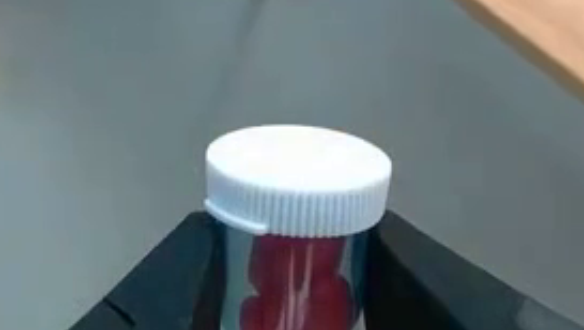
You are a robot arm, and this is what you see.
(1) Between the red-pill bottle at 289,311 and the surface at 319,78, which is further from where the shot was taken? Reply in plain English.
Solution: I'd go with the surface at 319,78.
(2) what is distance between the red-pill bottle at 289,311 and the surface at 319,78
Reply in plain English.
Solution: approx 0.288m
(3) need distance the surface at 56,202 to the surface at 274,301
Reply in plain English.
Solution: approx 0.319m
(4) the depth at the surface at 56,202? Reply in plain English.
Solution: Approximately 0.386m.
